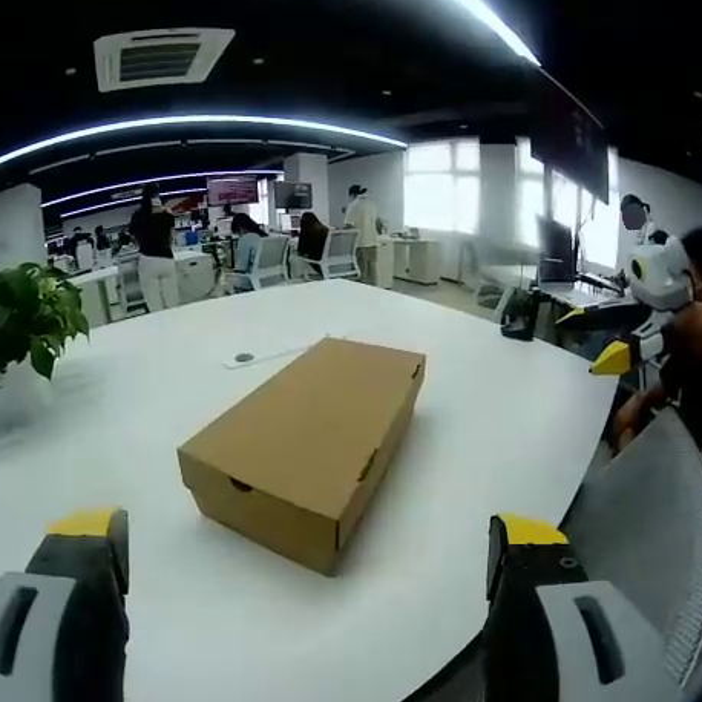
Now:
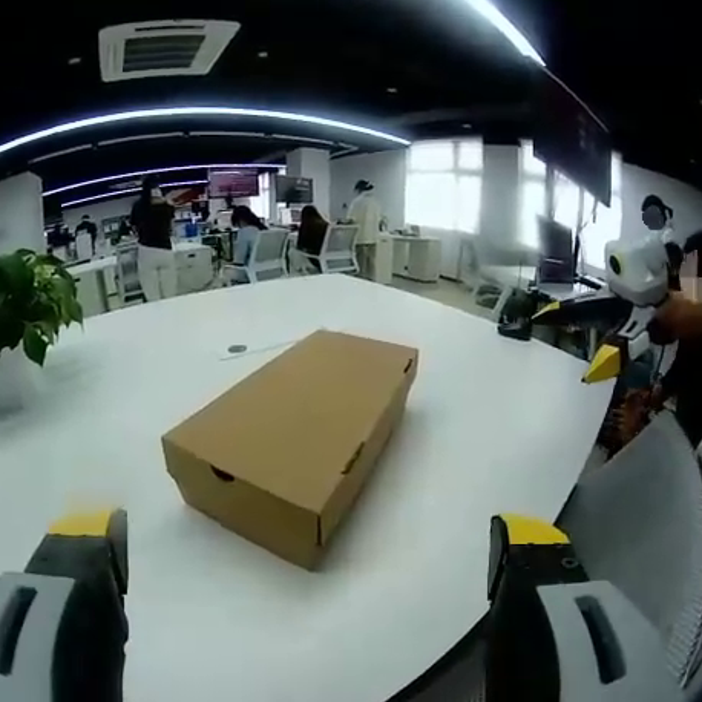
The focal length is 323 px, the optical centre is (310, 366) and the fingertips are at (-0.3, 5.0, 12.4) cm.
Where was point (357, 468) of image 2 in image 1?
[371, 474]
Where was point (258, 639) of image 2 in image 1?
[276, 644]
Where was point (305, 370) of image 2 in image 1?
[316, 378]
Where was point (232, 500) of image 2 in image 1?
[249, 509]
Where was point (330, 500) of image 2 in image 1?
[347, 507]
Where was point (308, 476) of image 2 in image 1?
[325, 484]
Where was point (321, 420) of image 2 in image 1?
[334, 429]
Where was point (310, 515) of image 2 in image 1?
[329, 522]
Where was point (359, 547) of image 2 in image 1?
[371, 552]
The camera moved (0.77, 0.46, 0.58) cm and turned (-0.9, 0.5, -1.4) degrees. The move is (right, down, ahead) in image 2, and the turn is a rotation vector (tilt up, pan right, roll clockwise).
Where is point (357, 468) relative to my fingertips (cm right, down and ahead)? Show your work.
Match in image 1: (371, 474)
Lens distortion: small
Without the rotation = (371, 474) rotated by (0.9, -0.5, 1.4) degrees = (365, 470)
Shift in x = 365 - 357 = 8 px, too small to triangulate
Depth ≈ 25.6 cm
Right of the camera ≈ 4.0 cm
Down from the camera ≈ 8.4 cm
From the fingertips = (right, down, depth) - fingertips = (4.0, 8.4, 25.6) - (-0.3, 5.0, 12.4) = (4.3, 3.4, 13.2) cm
Between the fingers? no
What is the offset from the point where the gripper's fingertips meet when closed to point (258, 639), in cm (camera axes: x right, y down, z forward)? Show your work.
Match in image 1: (276, 644)
Lens distortion: too large to triangulate
Depth ≈ 17.5 cm
Right of the camera ≈ -3.9 cm
Down from the camera ≈ 20.5 cm
From the fingertips = (right, down, depth) - fingertips = (-3.9, 20.5, 17.5) - (-0.3, 5.0, 12.4) = (-3.6, 15.5, 5.1) cm
Between the fingers? no
